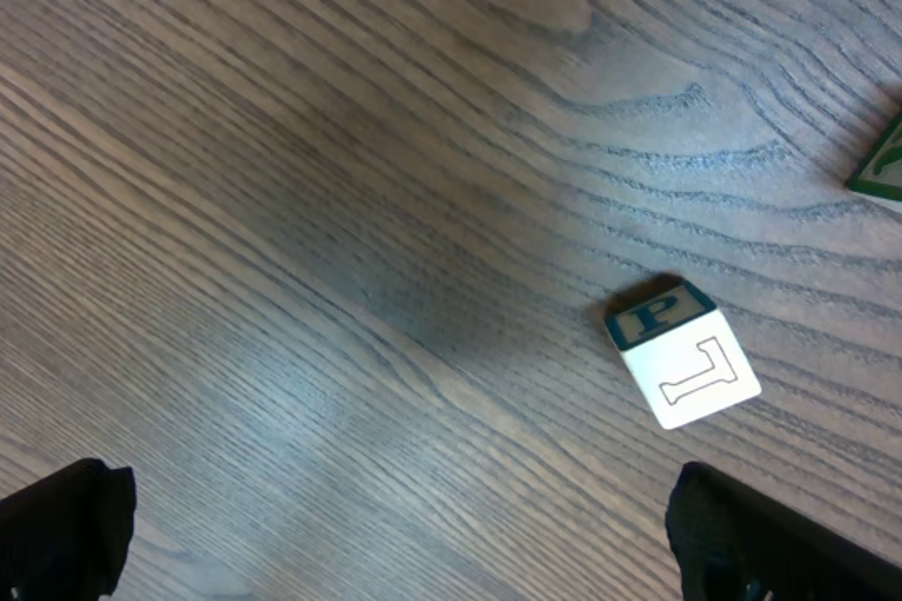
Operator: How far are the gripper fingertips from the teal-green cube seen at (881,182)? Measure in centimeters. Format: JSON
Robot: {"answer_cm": 16.0}
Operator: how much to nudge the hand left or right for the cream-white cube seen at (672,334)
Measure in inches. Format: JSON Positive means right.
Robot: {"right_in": 3.4}
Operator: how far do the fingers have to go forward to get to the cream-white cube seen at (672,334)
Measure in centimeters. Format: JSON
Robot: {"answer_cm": 6.5}
